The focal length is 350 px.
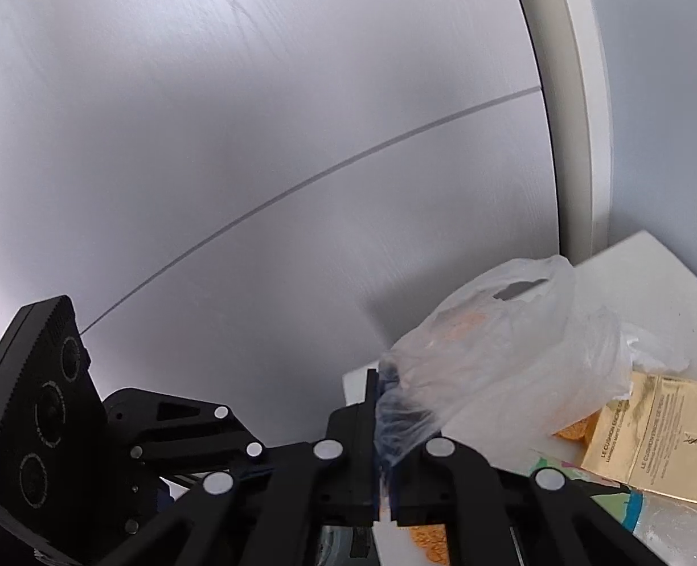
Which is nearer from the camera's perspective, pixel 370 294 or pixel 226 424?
pixel 226 424

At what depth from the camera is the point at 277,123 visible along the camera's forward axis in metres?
0.296

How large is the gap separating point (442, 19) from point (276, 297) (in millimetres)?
358

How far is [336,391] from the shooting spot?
0.565 m

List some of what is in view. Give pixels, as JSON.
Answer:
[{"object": "flat gold packet", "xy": [673, 438]}, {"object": "white desk", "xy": [687, 323]}]

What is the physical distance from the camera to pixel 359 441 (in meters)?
0.087

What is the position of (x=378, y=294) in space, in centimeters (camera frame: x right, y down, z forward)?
(3.8, 1.5, 44.5)

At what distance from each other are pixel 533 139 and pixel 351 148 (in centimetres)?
20.8

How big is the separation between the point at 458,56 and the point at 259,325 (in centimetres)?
38.9

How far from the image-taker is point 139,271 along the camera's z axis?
14.29 inches

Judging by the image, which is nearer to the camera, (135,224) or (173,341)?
(135,224)

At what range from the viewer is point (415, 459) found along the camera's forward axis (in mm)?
78

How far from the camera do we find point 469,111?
1.019ft

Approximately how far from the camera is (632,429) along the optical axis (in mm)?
153

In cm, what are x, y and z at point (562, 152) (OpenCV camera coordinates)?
(25.0, -16.0, 33.9)

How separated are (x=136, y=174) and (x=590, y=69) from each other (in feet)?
1.523

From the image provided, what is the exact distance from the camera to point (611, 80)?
0.228 meters

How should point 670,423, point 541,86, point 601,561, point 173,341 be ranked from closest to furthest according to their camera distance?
point 601,561
point 670,423
point 541,86
point 173,341
